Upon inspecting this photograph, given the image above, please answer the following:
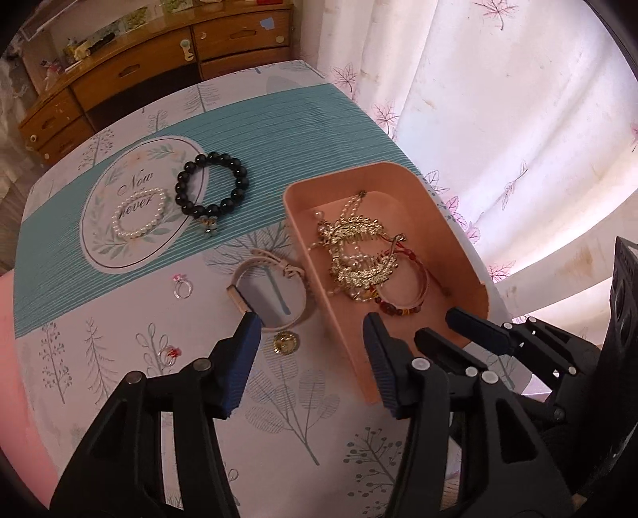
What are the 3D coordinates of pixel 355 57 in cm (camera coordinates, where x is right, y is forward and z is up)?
(11.5, 49.6, 51.3)

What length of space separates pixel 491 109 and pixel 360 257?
28.9 cm

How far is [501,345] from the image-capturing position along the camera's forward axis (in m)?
0.12

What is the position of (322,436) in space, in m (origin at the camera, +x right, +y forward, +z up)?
(0.008, 0.160, -0.156)

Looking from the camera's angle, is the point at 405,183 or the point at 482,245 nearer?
the point at 405,183

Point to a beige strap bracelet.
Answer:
[271,293]

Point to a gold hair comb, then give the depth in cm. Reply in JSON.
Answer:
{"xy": [361, 235], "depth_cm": 22.8}

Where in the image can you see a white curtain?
(518, 120)

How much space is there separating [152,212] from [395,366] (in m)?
0.28

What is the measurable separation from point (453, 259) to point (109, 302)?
1.136ft

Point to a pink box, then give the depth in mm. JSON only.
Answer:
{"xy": [403, 179], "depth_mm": 226}

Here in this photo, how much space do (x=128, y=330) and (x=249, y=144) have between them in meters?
0.25

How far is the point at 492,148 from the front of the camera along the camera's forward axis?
27.2cm

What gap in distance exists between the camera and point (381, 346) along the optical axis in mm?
91

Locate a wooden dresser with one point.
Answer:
[160,64]

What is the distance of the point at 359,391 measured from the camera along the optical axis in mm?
178

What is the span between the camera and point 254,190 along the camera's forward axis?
251mm

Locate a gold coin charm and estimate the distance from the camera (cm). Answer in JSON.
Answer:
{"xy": [285, 343], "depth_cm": 18.9}

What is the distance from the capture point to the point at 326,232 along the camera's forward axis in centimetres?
22.1

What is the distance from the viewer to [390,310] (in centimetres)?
19.6

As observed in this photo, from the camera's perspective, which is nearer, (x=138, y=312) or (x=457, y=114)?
(x=138, y=312)

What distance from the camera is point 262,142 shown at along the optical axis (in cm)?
28.1
